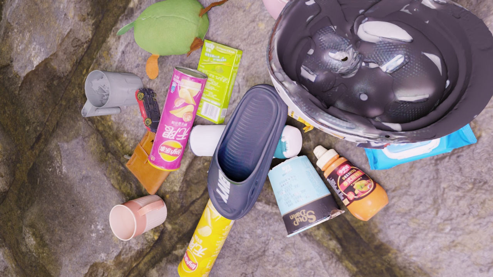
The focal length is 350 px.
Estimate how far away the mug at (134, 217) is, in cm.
82.1
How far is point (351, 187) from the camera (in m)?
0.575
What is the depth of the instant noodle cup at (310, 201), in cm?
63.0
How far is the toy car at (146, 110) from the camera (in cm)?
81.4
